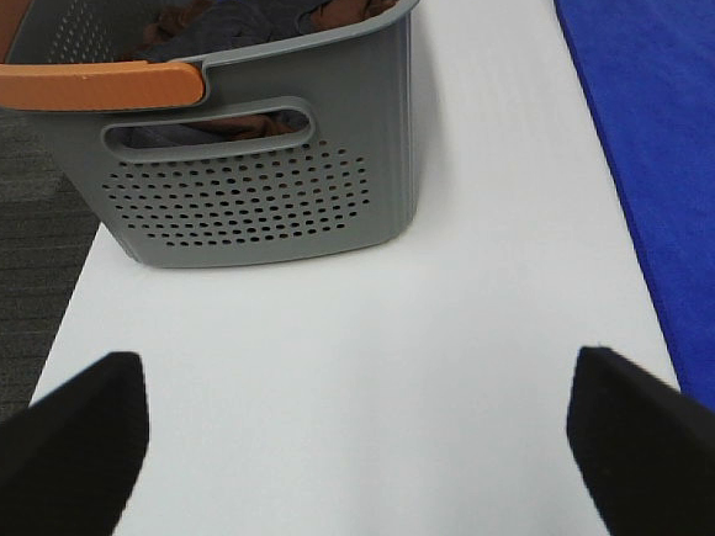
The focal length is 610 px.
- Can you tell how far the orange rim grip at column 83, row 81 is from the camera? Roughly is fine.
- around 31 cm
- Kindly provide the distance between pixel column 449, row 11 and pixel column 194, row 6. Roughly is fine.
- around 27 cm
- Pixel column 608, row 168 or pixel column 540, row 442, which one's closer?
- pixel column 540, row 442
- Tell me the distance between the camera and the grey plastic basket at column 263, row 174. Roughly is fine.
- around 39 cm
